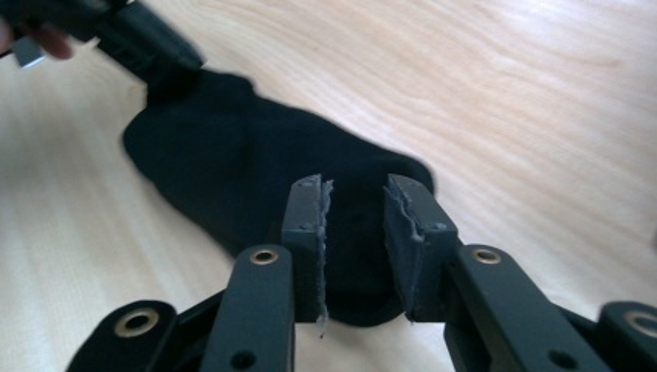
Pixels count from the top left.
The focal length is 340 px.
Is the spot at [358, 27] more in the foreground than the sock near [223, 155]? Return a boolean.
false
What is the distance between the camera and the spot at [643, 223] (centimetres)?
14.6 centimetres
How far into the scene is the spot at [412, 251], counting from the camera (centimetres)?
8.0 centimetres
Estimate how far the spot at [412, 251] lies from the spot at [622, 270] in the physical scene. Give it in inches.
4.6 inches
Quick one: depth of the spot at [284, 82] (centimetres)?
22.8 centimetres
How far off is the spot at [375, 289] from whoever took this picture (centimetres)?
12.2 centimetres
